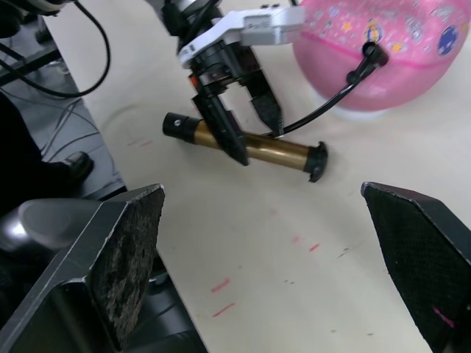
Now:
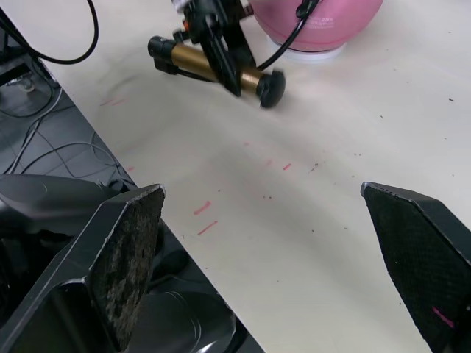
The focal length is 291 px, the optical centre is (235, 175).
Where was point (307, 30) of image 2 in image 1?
[355, 95]
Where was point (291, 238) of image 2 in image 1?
[309, 336]
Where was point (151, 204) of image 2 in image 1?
on the gripper
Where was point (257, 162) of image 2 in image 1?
[283, 238]
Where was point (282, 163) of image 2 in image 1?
[309, 243]
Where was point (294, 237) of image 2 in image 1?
[312, 335]
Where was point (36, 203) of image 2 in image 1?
[59, 235]
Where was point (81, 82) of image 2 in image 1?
[110, 114]
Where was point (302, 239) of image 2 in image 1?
[321, 339]
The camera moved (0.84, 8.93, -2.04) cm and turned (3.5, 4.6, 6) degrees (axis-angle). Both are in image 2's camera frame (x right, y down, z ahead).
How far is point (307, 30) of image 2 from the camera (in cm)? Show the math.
In image 1: (355, 95)
Lens distortion: small
Corrected for the turn = (355, 95) rotated by (-3.5, -4.6, -6) degrees = (319, 105)
Parallax in y = 105 - 30 = 75 px
Pixels from centre = 105 - 175 = -70 px
Depth = (focal length * move down - pixels from centre * move ahead) / parallax = (291 * 8.93 - (-70) * (-2.04)) / 75 = (2598.63 - 142.8) / 75 = 2455.83 / 75 = 32.7 cm
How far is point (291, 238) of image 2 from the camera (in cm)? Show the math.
In image 1: (309, 336)
Lens distortion: small
Corrected for the turn = (309, 336) rotated by (-3.5, -4.6, -6) degrees = (304, 349)
Parallax in y = 349 - 238 = 111 px
Pixels from centre = 349 - 175 = 174 px
Depth = (focal length * move down - pixels from centre * move ahead) / parallax = (291 * 8.93 - 174 * (-2.04)) / 111 = (2598.63 - (-354.96)) / 111 = 2953.59 / 111 = 26.6 cm
